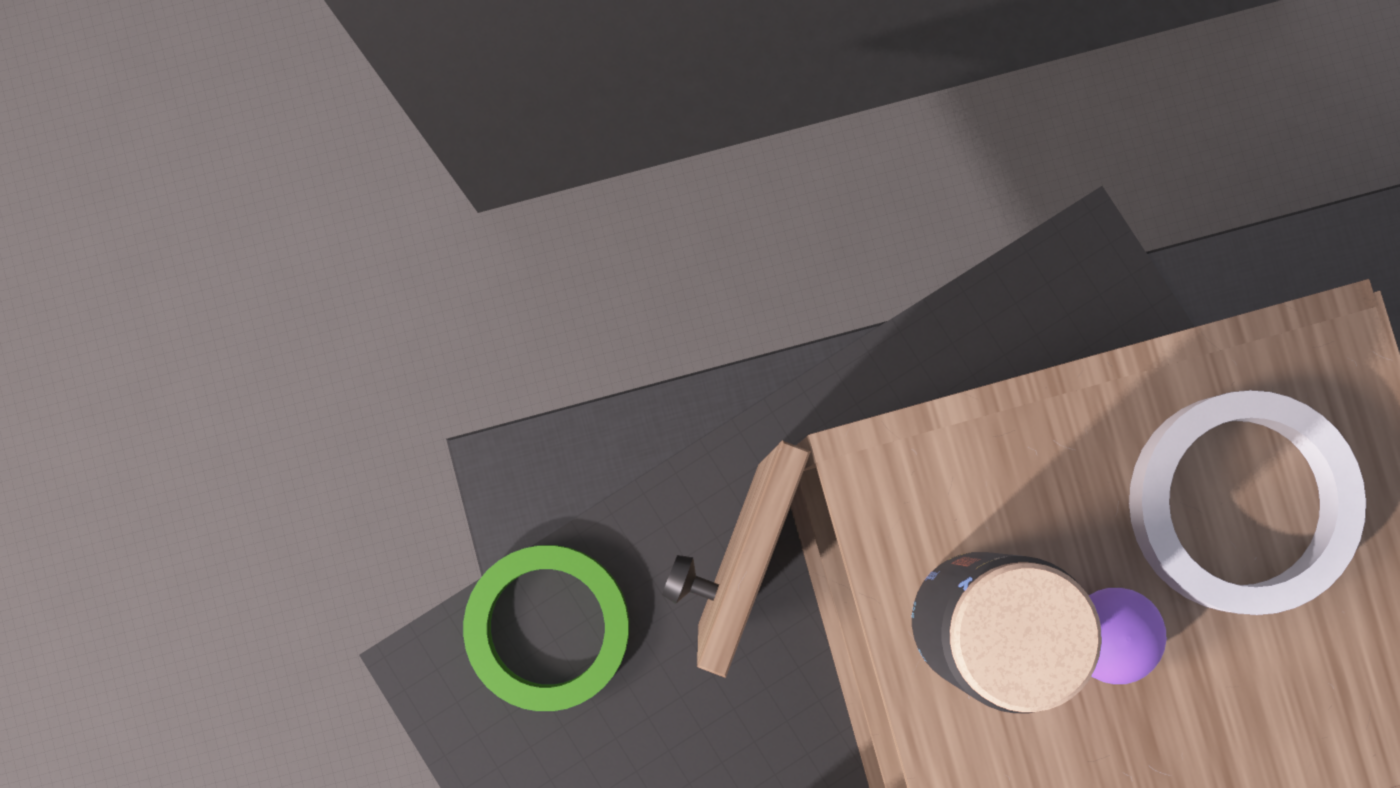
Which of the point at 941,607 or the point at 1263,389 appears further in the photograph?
the point at 1263,389

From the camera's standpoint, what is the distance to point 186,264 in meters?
2.100

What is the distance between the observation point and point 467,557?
2.076m

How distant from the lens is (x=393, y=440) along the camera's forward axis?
2086 mm

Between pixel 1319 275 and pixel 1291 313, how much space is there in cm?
38.6

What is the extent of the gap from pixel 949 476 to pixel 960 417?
2.8 cm

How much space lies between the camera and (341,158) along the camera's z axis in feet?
6.920

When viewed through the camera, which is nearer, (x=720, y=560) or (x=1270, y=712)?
(x=1270, y=712)

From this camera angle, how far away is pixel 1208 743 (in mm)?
826

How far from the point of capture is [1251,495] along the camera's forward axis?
2.735 feet

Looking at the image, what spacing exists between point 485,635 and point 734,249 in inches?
39.95

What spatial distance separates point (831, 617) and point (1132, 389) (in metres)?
0.379

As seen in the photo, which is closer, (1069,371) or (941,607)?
(941,607)

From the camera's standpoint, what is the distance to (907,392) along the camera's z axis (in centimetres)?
119.0

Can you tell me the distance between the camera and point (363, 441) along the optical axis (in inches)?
82.11

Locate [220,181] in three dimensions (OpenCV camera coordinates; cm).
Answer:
(-56.0, -24.8, 210.7)

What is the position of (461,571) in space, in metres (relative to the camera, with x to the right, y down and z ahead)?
(-0.274, 0.204, 2.075)

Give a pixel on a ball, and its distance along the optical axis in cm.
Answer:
(1127, 635), 78.6 cm
